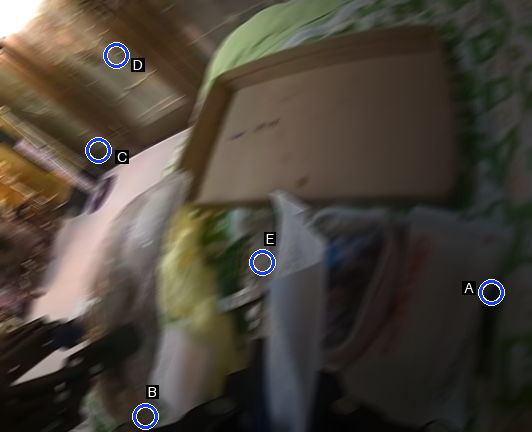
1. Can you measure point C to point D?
around 101.1cm
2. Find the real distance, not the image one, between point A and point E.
around 17.0cm
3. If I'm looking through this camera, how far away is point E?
around 24.3cm
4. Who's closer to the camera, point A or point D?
point A
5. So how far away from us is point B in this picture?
around 14.4cm
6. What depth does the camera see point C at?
around 207.3cm
